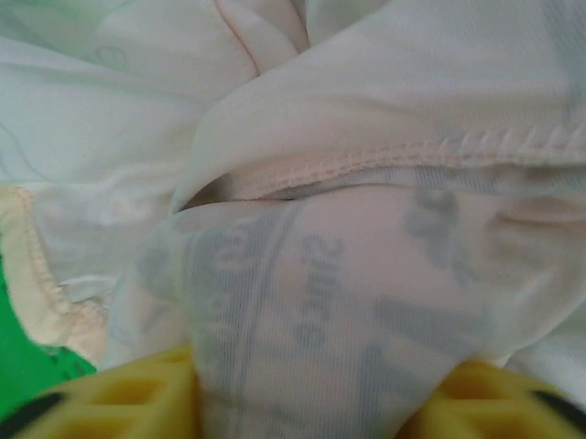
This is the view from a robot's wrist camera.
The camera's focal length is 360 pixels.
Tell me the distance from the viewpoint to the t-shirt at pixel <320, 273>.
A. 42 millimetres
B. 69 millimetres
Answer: B
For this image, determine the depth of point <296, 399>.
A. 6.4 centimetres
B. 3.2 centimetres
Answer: A
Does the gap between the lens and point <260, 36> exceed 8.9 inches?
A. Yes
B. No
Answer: B
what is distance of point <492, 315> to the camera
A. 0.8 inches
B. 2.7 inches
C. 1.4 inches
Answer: B
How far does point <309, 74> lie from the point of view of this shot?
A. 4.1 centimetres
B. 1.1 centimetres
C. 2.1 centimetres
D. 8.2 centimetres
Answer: D
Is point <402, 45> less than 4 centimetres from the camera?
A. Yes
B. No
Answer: B
